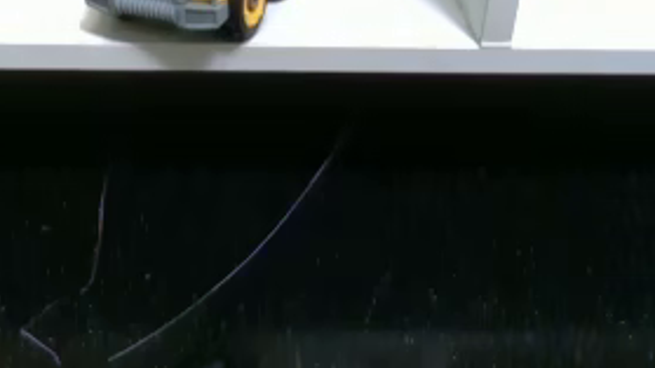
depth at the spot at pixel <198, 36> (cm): 28.7
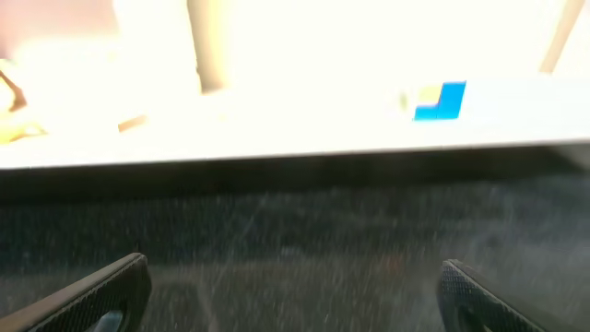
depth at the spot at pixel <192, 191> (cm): 37.0
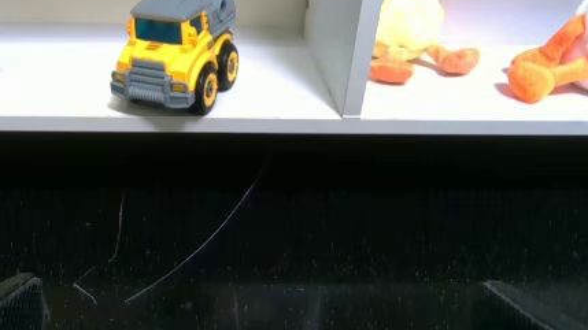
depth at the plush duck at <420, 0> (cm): 36.0
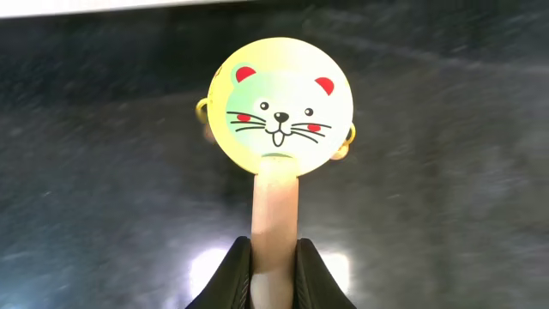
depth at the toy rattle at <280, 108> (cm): 8.4
